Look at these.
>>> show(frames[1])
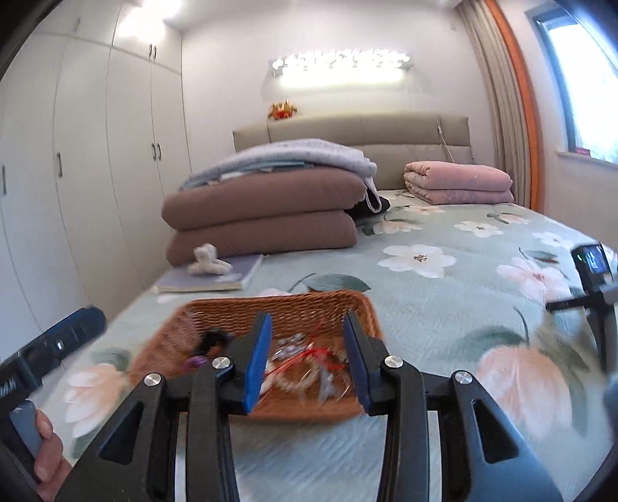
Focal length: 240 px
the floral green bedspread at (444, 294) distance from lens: 38.0cm
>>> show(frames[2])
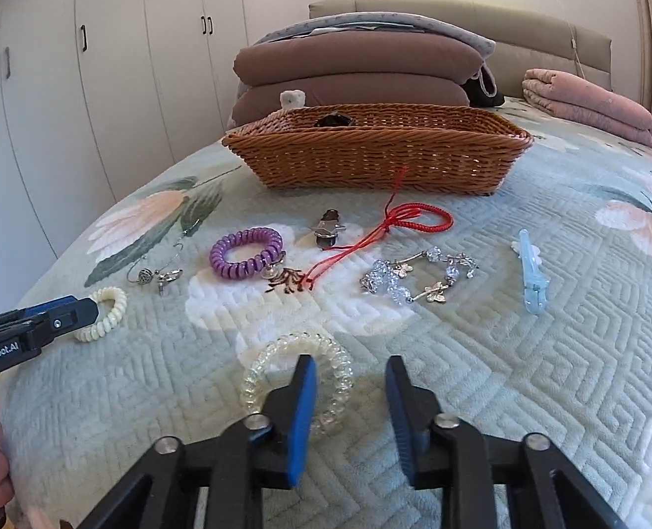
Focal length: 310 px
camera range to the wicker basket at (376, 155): 24.2cm
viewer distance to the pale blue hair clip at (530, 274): 15.3cm
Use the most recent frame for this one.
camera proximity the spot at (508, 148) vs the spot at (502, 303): The spot at (502, 303)
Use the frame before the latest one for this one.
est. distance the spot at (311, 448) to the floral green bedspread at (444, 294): 34.2cm
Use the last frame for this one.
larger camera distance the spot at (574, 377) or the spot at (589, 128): The spot at (589, 128)
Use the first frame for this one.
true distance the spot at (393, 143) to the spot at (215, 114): 149.2cm
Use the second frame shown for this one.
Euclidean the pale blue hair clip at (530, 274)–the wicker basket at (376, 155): 15.4cm
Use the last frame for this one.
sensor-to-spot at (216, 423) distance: 11.3cm
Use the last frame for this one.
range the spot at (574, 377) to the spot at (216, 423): 16.6cm
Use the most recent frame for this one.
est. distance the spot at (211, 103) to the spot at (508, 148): 178.0cm
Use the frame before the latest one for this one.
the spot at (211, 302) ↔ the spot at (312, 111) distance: 179.4cm
